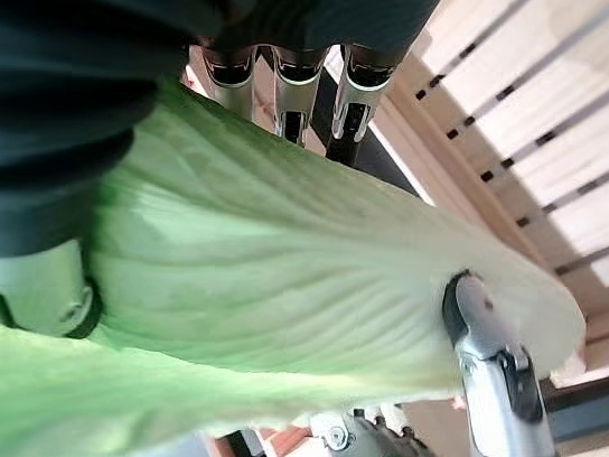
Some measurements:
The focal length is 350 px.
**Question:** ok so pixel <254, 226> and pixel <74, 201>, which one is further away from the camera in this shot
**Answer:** Pixel <254, 226>

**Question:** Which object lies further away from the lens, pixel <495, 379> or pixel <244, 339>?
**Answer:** Pixel <495, 379>

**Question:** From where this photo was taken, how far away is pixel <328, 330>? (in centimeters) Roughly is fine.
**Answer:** 10 cm

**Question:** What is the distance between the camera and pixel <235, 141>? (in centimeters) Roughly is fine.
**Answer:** 9 cm

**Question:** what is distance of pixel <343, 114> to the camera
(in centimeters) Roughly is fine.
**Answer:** 13 cm

